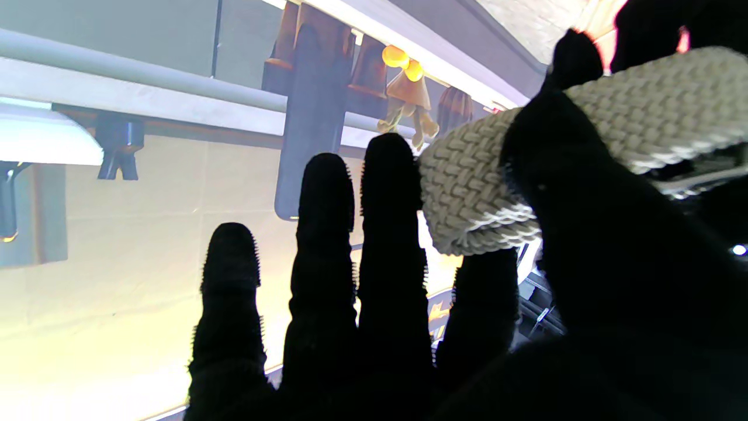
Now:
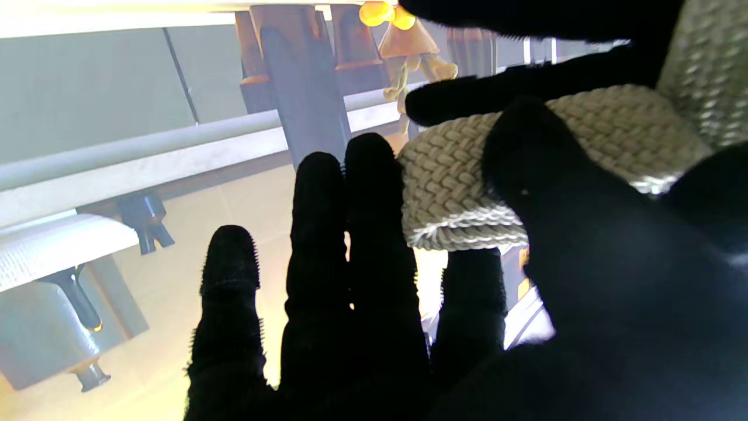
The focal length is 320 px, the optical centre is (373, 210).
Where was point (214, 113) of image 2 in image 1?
[230, 75]
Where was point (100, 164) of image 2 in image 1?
[101, 72]
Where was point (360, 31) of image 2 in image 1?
[378, 66]
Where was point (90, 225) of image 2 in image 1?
[60, 127]
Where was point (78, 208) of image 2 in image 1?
[55, 104]
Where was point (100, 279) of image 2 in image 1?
[40, 186]
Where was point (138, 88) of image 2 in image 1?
[173, 21]
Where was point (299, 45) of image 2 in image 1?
[327, 53]
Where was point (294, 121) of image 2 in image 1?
[297, 115]
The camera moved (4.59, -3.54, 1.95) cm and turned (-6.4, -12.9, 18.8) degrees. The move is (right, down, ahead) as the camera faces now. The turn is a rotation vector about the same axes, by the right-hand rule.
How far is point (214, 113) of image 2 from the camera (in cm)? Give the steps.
Same point in image 1: (230, 75)
Lens distortion: small
Corrected for the turn = (230, 75) rotated by (6.4, 12.9, -18.8) degrees = (265, 86)
Shift in x = 265 − 214 = 51 px
Pixels from centre = 265 − 373 = -108 px
Depth = (focal length × move right − pixels from centre × move ahead) / shift = (320 × 4.59 − (-108) × 1.95) / 51 = (1468.8 − (-210.6)) / 51 = 1679.4 / 51 = 32.9 cm
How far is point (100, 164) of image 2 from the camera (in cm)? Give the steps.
Same point in image 1: (101, 72)
Lens distortion: small
Corrected for the turn = (101, 72) rotated by (6.4, 12.9, -18.8) degrees = (169, 128)
Shift in x = 169 − 100 = 69 px
Pixels from centre = 169 − 373 = -204 px
Depth = (focal length × move right − pixels from centre × move ahead) / shift = (320 × 4.59 − (-204) × 1.95) / 69 = (1468.8 − (-397.8)) / 69 = 1866.6 / 69 = 27.1 cm
